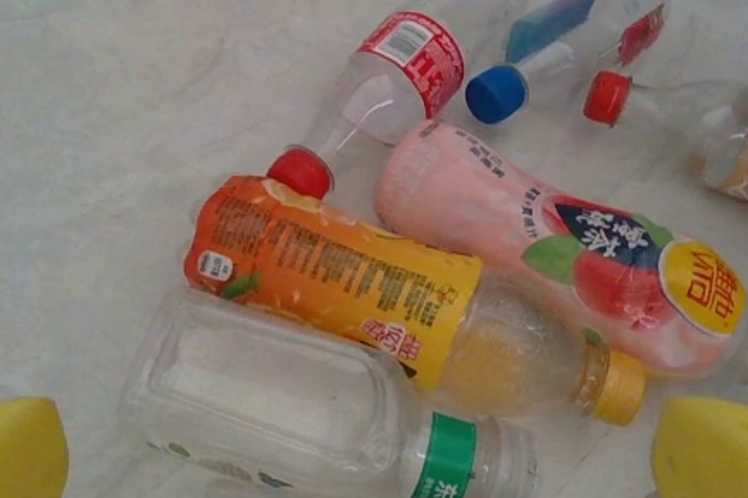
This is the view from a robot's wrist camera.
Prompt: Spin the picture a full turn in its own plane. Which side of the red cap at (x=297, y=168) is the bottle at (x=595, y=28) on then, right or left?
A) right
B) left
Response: A) right

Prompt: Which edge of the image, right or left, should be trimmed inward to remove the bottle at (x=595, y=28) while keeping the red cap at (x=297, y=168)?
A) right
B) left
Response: A) right

